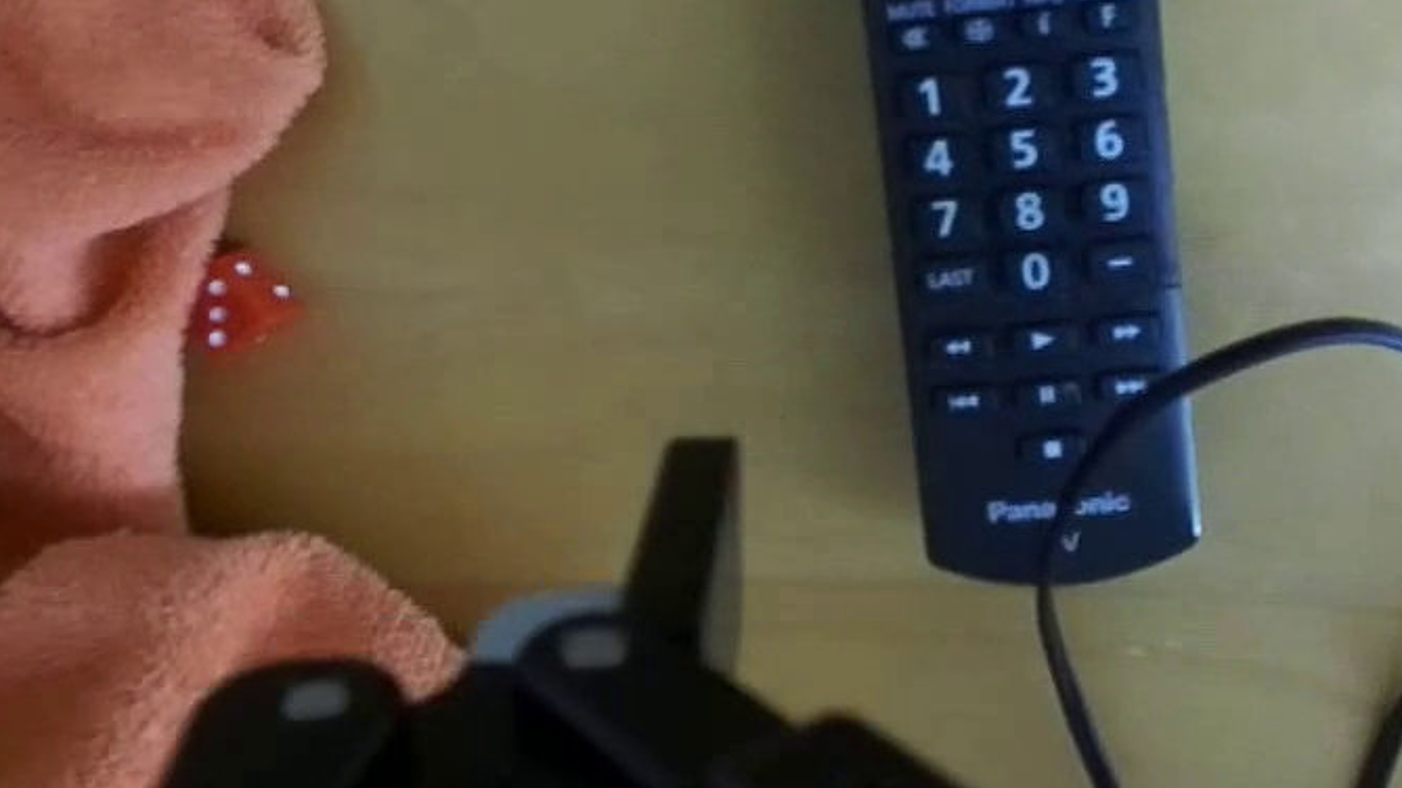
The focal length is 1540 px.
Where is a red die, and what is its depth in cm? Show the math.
Pixel: (244, 300)
Opposite edges: (234, 353), (258, 255)
Size in pixels = √((258 − 234)² + (353 − 255)²) = 101 px
Real size ≈ 1.9 cm
Depth = focal length × real size ÷ size in pixels = 1540 × 1.9 ÷ 101 = 29.0 cm
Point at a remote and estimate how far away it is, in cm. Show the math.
Pixel: (1025, 107)
Opposite edges: (871, 86), (1162, 60)
Size in pixels = √((1162 − 871)² + (86 − 60)²) = 292 px
Real size ≈ 4.8 cm
Depth = focal length × real size ÷ size in pixels = 1540 × 4.8 ÷ 292 = 25.3 cm
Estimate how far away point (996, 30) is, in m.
0.254
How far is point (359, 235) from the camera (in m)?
0.299
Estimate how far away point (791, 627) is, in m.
0.312
